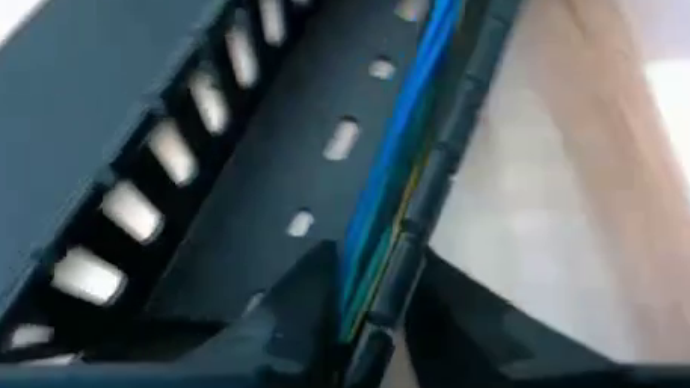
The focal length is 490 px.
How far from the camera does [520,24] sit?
145mm

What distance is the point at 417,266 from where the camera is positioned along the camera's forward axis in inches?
3.47

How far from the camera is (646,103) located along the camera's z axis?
13.7 cm

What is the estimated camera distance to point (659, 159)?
0.432 feet

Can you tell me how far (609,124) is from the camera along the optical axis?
13.5 cm

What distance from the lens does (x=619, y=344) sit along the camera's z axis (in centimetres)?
11.5

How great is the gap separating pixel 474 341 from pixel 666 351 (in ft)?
0.25

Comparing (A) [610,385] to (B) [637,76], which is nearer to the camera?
(A) [610,385]

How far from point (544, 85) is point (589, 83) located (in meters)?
0.01

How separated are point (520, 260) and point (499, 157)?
0.089ft

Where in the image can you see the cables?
[364, 296]

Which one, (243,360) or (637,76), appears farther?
(637,76)

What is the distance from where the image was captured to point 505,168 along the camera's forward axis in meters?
0.13

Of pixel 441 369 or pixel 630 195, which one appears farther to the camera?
pixel 630 195

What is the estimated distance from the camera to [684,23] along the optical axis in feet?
0.48

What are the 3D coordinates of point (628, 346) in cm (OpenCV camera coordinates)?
(6.4, 3.5, 11.4)

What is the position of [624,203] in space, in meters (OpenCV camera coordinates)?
(0.071, 0.002, 0.127)
